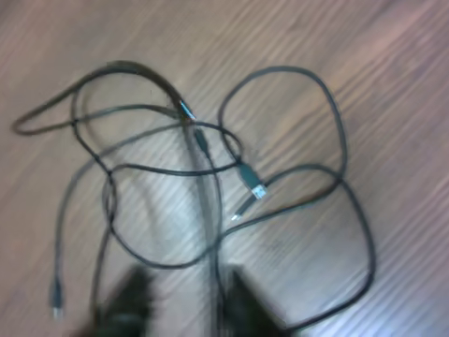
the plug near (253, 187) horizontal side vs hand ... right
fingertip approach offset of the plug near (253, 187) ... 9.0 in
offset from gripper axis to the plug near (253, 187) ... 2.5 in to the right, 3.5 in down
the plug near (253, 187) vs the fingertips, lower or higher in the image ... higher
